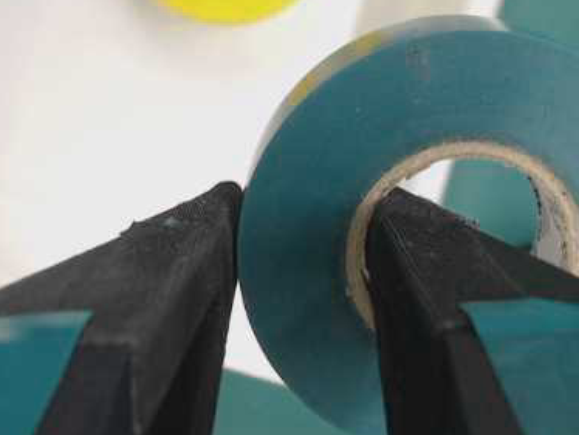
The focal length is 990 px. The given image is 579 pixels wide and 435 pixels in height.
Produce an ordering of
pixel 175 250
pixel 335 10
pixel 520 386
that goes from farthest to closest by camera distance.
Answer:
1. pixel 335 10
2. pixel 175 250
3. pixel 520 386

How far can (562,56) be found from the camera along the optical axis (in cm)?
12.9

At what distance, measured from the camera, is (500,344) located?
0.09m

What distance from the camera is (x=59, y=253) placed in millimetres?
353

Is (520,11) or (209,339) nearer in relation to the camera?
(209,339)

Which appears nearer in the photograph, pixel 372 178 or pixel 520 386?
pixel 520 386

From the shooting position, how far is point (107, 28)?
0.35m

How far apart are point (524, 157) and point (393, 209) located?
2.0 centimetres

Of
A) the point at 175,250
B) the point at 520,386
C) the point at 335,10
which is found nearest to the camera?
the point at 520,386

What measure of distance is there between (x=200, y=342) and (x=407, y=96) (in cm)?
4.4

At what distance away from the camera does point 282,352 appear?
15.2cm

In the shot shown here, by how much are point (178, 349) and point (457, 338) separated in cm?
3.4

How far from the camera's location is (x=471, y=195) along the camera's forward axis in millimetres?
363

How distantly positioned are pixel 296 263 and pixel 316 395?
0.90 inches

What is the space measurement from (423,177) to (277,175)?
185mm

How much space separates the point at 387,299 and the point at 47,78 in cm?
25.6

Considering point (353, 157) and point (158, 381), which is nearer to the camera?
point (158, 381)

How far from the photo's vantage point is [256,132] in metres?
0.36

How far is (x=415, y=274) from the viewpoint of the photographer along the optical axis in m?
0.11

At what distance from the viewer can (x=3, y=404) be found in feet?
0.26

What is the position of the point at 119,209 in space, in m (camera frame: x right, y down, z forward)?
(-0.063, -0.003, 0.364)

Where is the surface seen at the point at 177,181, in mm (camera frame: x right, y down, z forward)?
(-41, -13, 362)

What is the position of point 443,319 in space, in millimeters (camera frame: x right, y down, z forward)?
(15, 10, 95)
